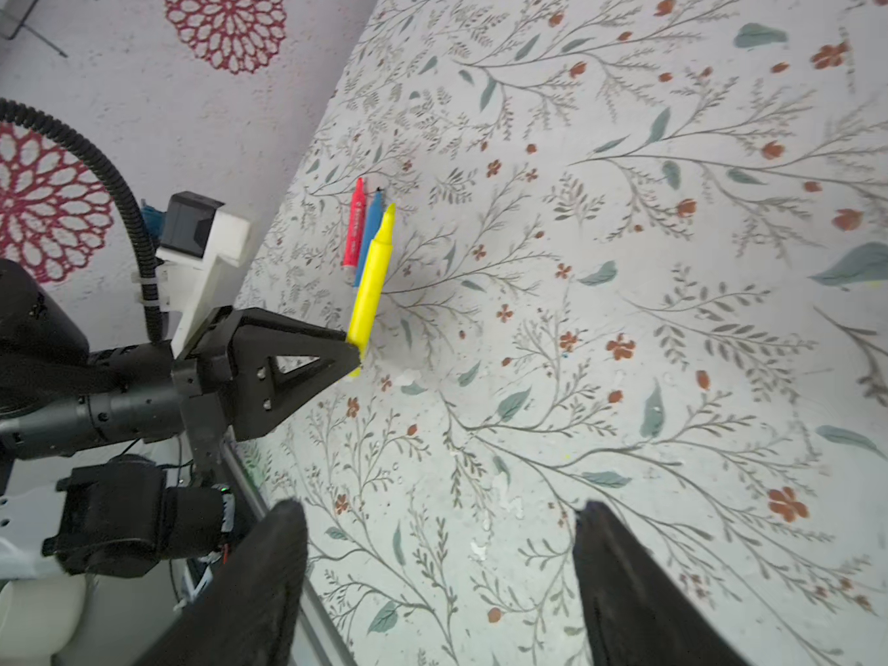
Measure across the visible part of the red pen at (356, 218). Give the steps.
Real size ~ 11.7 cm
Opposite edges: (348, 276), (362, 178)
Size in the image = sqrt((362 - 348)**2 + (276 - 178)**2) = 99 px
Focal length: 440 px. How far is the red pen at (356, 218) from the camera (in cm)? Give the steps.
Distance = focal length * real size / size in the image = 440 * 11.7 / 99 = 52.0 cm
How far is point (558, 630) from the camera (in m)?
0.248
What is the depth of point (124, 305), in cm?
64.8
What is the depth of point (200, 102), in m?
0.650
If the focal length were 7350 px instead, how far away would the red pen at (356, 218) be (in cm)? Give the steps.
Distance = focal length * real size / size in the image = 7350 * 11.7 / 99 = 868.6 cm
